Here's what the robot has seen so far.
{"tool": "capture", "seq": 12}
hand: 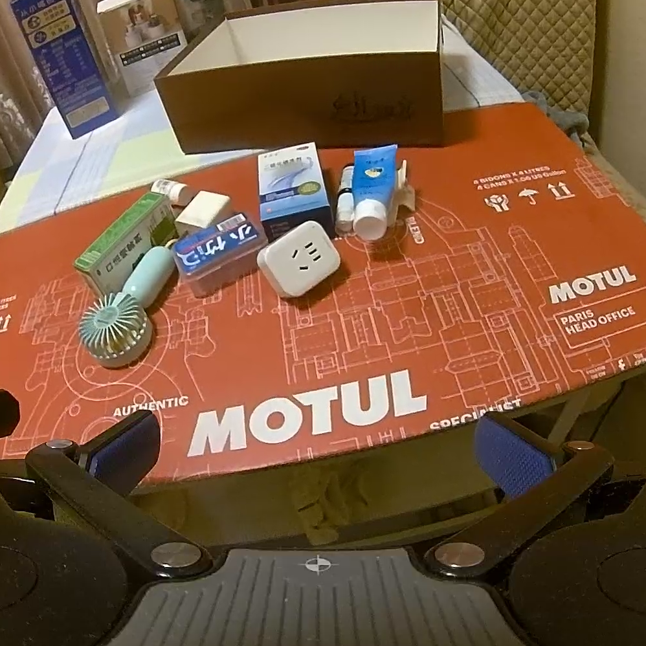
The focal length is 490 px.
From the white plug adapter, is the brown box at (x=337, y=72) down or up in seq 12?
up
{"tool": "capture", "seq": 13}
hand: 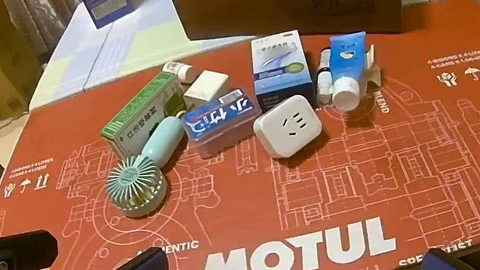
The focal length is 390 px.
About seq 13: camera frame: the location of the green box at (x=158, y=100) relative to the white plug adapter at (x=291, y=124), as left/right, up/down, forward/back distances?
16.1cm to the left, then 3.5cm up, then 5.7cm forward
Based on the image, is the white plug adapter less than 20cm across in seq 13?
yes
